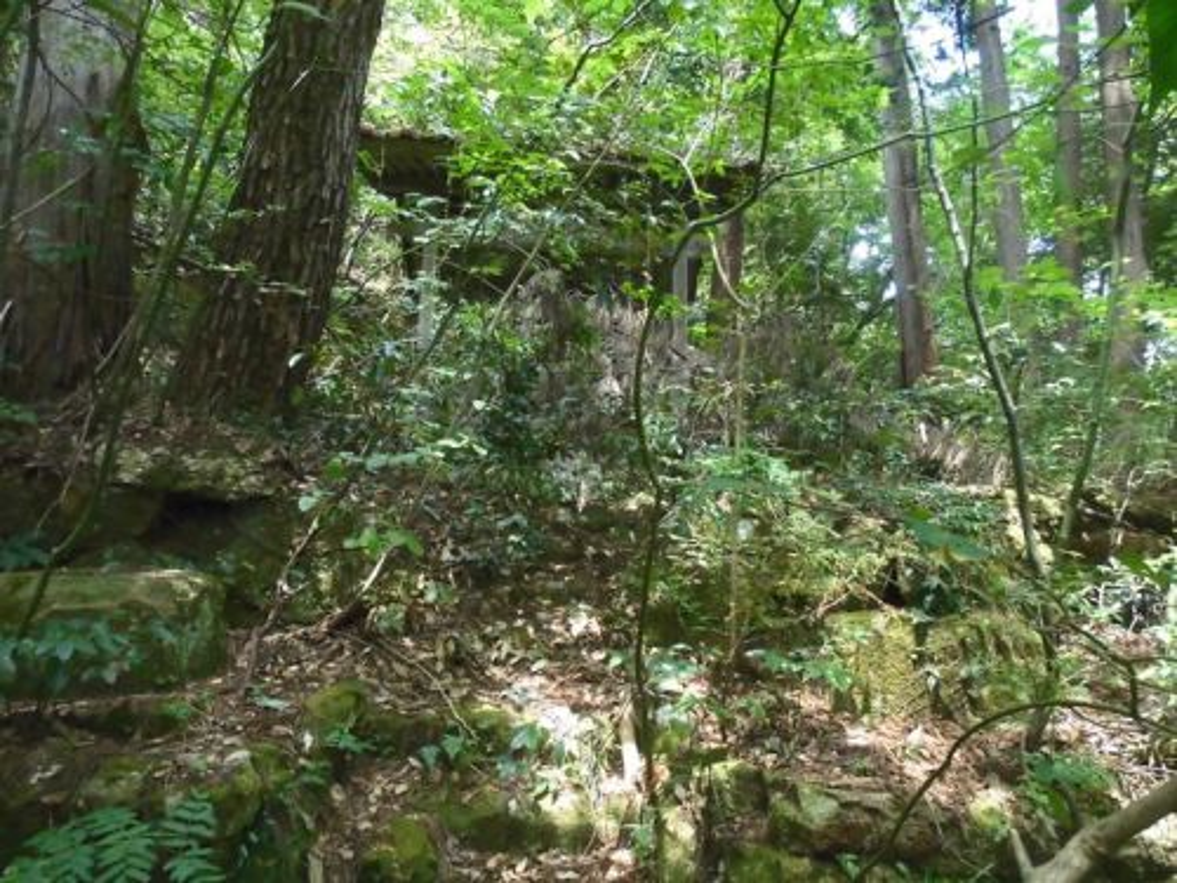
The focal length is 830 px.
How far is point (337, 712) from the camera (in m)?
3.668
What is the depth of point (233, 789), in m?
2.981
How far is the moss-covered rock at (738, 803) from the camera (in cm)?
363.9
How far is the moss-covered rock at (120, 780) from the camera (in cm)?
289.1
